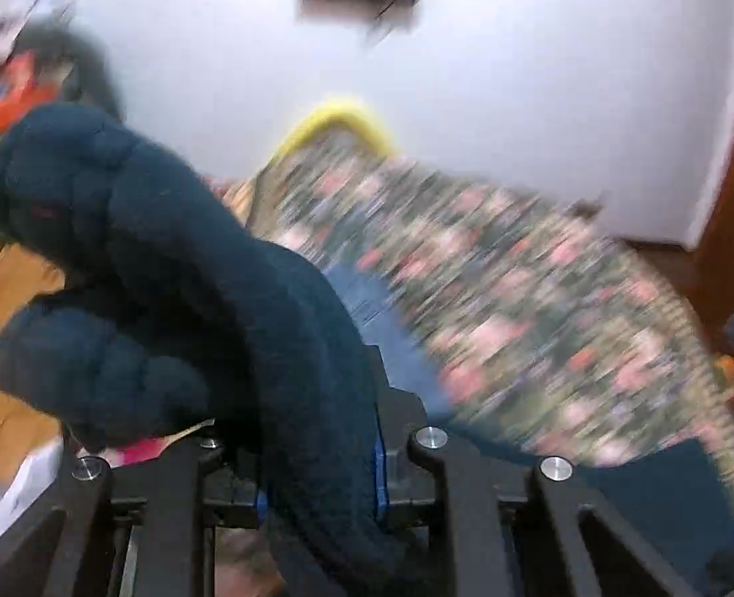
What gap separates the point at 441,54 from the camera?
1284mm

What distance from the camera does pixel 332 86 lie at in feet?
4.350

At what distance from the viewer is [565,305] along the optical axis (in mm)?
519

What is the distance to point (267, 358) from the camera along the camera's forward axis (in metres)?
0.073

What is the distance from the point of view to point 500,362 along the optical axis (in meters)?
0.420

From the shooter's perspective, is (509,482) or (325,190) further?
(325,190)

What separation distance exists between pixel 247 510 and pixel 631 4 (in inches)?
79.57

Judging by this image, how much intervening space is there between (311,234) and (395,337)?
25.1 cm

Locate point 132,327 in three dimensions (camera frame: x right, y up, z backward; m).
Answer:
(-0.050, -0.007, -0.078)

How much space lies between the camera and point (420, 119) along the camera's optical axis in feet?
4.723

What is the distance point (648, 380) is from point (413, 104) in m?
1.284

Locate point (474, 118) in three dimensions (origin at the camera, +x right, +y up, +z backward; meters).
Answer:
(0.433, 0.681, -1.455)

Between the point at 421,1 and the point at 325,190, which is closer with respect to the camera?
the point at 325,190

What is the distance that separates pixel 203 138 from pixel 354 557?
5.188ft

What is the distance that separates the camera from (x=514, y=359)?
1.418 feet

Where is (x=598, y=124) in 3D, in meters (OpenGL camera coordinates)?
(1.049, 0.727, -1.498)

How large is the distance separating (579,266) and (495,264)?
0.147 m

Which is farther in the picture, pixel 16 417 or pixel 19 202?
pixel 16 417

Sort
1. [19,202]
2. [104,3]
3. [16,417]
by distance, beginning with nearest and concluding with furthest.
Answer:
[19,202] < [16,417] < [104,3]

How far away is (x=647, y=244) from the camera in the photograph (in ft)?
6.389

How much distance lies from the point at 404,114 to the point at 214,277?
1518mm

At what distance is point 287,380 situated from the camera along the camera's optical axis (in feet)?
0.242

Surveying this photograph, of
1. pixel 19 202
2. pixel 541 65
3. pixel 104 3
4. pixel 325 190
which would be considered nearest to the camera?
pixel 19 202
